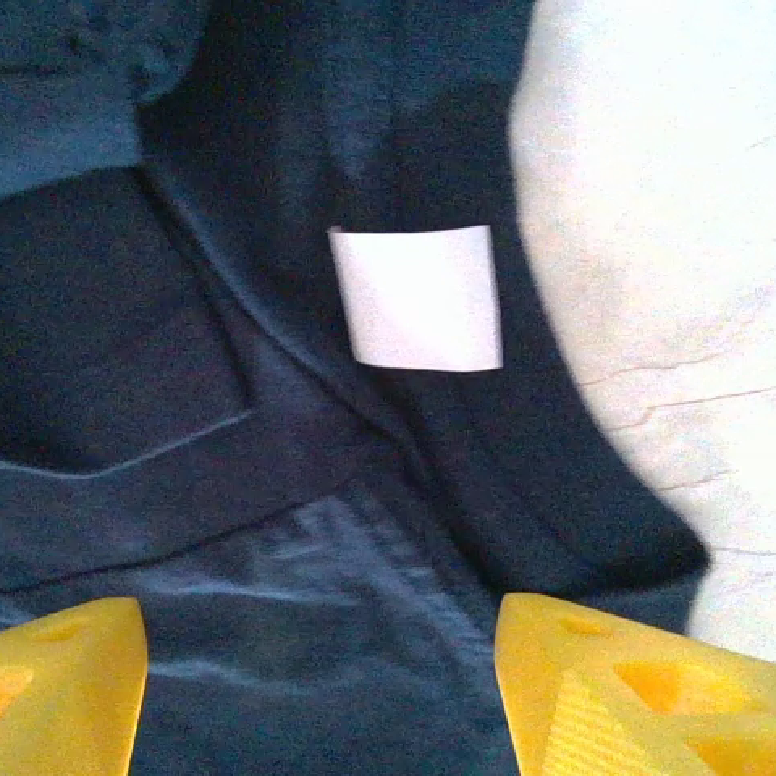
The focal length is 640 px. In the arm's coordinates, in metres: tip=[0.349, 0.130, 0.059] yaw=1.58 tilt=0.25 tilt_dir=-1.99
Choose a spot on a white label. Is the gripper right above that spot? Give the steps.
White label: pixel (421, 295)
Spot straight below the gripper: (357, 504)
Offset right in the image ≈ 0.010 m
Offset up in the image ≈ 0.041 m
Image right, in the arm's axes = (cos(yaw), sin(yaw)) = (cos(1.58), sin(1.58)) = (-0.009, 1.000)
Image up, in the arm's axes = (-sin(yaw), cos(yaw)) = (-1.000, -0.009)
Move = offset right * image right + offset up * image up = 0.010 * (-0.009, 1.000) + 0.041 * (-1.000, -0.009) = (-0.041, 0.010) m
New position = tip + move = (0.349, 0.130) + (-0.041, 0.010) = (0.308, 0.140) m
Distance to move = sqrt((-0.041)^2 + 0.010^2) = 0.042 m
Lined up (within 0.02 m)? 0.042 >= 0.02, so no
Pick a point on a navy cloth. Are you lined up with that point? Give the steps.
Navy cloth: pixel (83, 387)
Spot straight below the gripper: (357, 504)
Offset right in the image ≈ -0.063 m
Offset up in the image ≈ 0.018 m
Image right, in the arm's axes = (cos(yaw), sin(yaw)) = (cos(1.58), sin(1.58)) = (-0.009, 1.000)
Image up, in the arm's axes = (-sin(yaw), cos(yaw)) = (-1.000, -0.009)
Move = offset right * image right + offset up * image up = -0.063 * (-0.009, 1.000) + 0.018 * (-1.000, -0.009) = (-0.017, -0.063) m
New position = tip + move = (0.349, 0.130) + (-0.017, -0.063) = (0.332, 0.067) m
Distance to move = sqrt((-0.017)^2 + (-0.063)^2) = 0.065 m
Lined up (within 0.02 m)? 0.065 >= 0.02, so no
